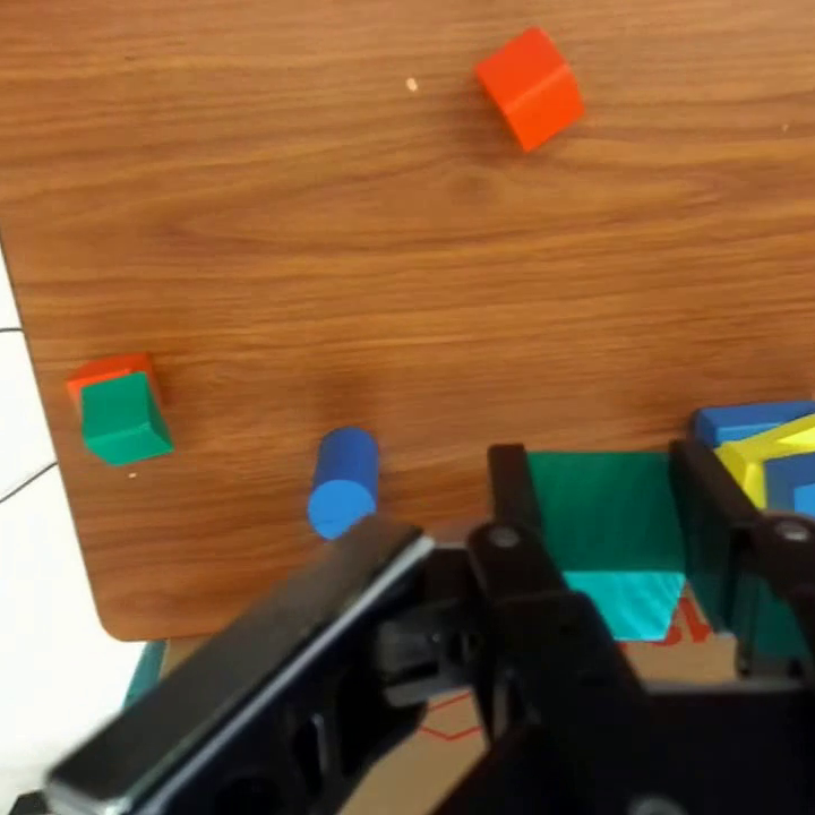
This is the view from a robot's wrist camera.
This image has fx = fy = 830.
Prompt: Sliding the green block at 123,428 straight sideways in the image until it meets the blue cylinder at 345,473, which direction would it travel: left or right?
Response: right

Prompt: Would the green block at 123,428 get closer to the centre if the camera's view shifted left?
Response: yes

